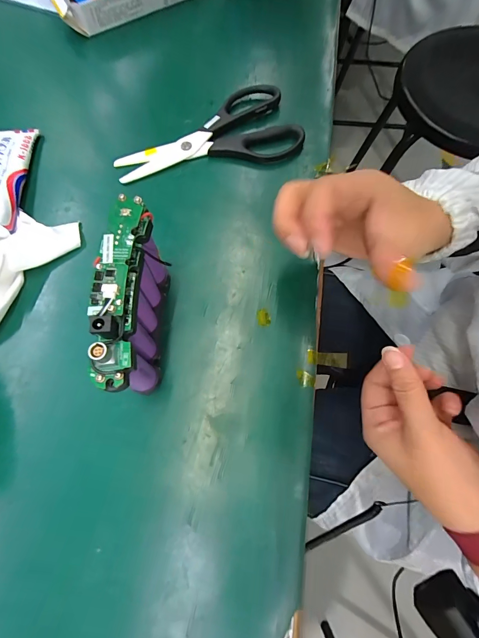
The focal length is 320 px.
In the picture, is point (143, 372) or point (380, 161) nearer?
point (143, 372)

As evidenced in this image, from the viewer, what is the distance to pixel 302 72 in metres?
0.365

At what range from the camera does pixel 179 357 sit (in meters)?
0.258

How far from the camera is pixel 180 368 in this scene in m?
0.256

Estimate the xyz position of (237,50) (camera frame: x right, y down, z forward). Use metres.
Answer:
(-0.003, -0.327, 0.389)

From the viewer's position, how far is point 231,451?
0.237 metres

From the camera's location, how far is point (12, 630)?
0.651 feet

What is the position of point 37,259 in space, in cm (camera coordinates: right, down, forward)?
(-18.1, -5.3, 28.4)

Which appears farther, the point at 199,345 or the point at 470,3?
the point at 470,3

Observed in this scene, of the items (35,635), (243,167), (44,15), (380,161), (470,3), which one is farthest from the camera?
(380,161)

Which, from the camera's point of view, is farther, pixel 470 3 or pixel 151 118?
pixel 470 3

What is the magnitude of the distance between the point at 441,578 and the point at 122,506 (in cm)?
22.4

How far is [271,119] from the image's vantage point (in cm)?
35.1

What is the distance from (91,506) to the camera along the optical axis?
0.740ft

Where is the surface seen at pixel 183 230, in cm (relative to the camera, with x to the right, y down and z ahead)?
(-5.2, -8.3, 29.8)

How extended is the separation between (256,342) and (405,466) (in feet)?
0.436

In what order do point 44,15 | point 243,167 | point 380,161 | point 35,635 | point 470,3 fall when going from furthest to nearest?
point 380,161 → point 470,3 → point 44,15 → point 243,167 → point 35,635

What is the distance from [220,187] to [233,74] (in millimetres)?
170

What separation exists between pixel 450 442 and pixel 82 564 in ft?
0.817

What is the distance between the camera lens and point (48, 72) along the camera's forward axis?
376mm

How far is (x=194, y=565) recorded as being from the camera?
8.49 inches

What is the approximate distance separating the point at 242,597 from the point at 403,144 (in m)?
0.709

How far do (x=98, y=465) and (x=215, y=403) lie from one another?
0.095 meters
